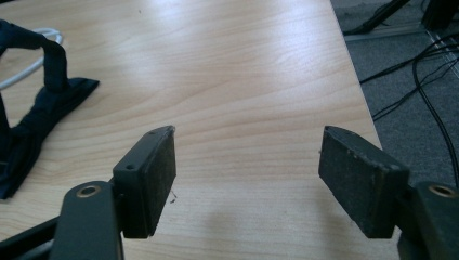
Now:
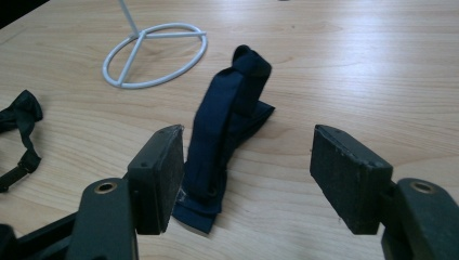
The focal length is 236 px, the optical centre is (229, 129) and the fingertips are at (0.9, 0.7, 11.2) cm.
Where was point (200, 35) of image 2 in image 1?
[55, 34]
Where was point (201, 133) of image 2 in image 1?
out of view
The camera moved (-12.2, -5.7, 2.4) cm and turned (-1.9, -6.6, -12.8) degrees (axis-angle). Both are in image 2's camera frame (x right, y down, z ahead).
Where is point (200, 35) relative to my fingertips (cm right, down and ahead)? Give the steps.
Match in image 1: (55, 34)
Lens distortion: small
Without the rotation = (55, 34) rotated by (1.9, 6.6, 12.8) degrees = (115, 0)
Disparity in x = 115 - 200 = -85 px
Pixels from centre = 115 - 229 = -114 px
Depth = (focal length · move right - pixels from centre · move ahead) / disparity = (236 · (-12.2) - (-114) · 2.4) / (-85) = (-2879.2 - (-273.6)) / (-85) = -2605.6 / (-85) = 30.7 cm
Right of the camera ≈ -3.7 cm
Down from the camera ≈ -12.4 cm
From the fingertips = (right, down, depth) - fingertips = (-3.7, -12.4, 30.7) - (0.9, 0.7, 11.2) = (-4.6, -13.1, 19.5) cm
Between the fingers? no
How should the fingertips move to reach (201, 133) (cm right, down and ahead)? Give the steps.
Match in image 1: out of view, so can't triangulate
Depth by eye ≈ 13.6 cm
Right of the camera = (x - centre x) · depth / focal length = (201 - 229) · 13.6 / 236 = -1.6 cm
Down from the camera = (y - centre y) · depth / focal length = (133 - 129) · 13.6 / 236 = 0.2 cm
From the fingertips = (right, down, depth) - fingertips = (-1.6, 0.2, 13.6) - (0.9, 0.7, 11.2) = (-2.5, -0.5, 2.4) cm
Between the fingers? no
